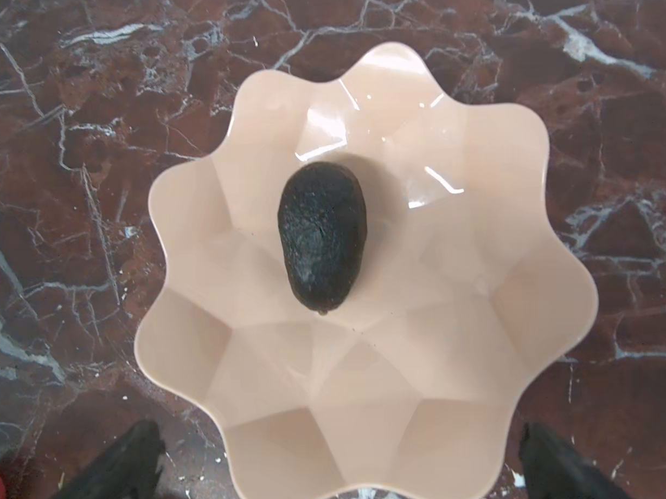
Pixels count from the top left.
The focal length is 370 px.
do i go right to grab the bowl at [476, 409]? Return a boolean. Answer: True
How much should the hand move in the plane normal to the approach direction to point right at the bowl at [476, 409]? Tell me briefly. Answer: You'd move 0.073 m right and 0.073 m down.
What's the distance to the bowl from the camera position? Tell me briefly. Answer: From the lens, the bowl is about 0.186 m away.
